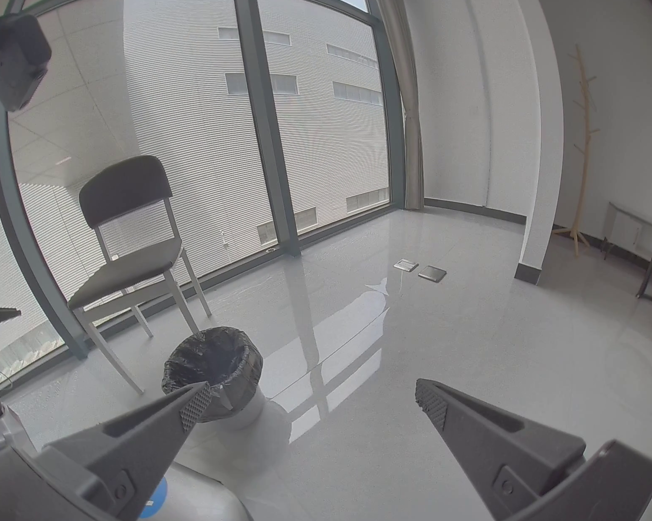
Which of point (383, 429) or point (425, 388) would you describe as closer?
point (425, 388)

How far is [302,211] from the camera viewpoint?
5.472 ft

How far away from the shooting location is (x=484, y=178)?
1.892 m

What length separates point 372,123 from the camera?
196.0cm

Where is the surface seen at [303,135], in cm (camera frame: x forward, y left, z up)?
(149.6, 15.4, 93.5)

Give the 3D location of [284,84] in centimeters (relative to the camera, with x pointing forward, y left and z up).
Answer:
(126.9, 27.0, 123.4)

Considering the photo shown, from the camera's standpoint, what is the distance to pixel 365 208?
2.185 m

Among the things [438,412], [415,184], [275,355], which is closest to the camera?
[438,412]

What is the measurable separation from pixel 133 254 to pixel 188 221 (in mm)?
525

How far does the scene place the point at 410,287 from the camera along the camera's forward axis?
41.25 inches

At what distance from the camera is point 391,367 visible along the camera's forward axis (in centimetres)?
65.5

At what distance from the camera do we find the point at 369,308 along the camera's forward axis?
0.940m

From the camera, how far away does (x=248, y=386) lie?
41.6cm

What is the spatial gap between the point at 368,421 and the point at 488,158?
2462 millimetres

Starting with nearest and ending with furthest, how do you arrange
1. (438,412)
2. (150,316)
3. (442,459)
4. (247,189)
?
1. (438,412)
2. (442,459)
3. (150,316)
4. (247,189)

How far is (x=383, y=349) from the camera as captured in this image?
731mm

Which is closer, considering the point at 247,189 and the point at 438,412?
the point at 438,412

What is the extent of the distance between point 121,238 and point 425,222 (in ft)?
7.475

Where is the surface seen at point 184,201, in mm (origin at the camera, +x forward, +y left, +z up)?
(1084, 807, 356)

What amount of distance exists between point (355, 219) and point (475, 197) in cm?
135.4

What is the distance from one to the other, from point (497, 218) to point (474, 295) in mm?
1576

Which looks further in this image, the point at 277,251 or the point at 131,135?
the point at 277,251

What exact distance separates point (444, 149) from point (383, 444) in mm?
2573
